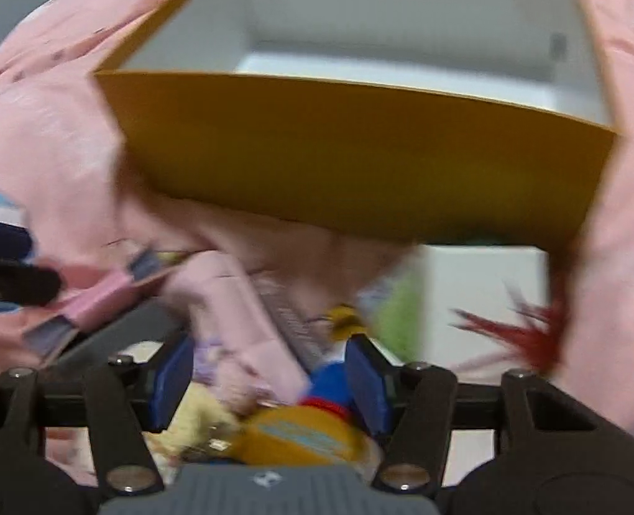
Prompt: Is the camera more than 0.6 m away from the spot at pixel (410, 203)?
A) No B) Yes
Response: A

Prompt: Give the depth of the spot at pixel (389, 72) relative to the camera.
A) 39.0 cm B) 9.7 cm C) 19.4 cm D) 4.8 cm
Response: A

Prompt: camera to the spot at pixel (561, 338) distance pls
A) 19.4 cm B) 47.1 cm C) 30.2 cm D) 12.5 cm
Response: A

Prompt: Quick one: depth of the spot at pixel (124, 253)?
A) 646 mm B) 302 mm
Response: B

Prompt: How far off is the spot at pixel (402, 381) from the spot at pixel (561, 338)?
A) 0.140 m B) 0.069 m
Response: A

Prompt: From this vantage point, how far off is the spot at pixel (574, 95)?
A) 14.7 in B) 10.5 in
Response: B

